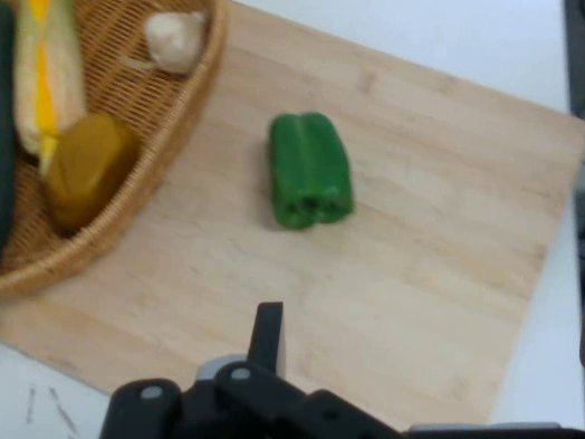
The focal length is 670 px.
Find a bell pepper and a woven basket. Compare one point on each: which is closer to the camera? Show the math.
Bell pepper: pixel (313, 192), depth ≈ 48.7 cm
Woven basket: pixel (159, 103), depth ≈ 58.5 cm
Compare the depths: 48.7 < 58.5
Closer to the camera: bell pepper
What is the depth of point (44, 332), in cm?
52.5
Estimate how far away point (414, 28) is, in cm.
62.0
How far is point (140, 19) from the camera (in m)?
0.62
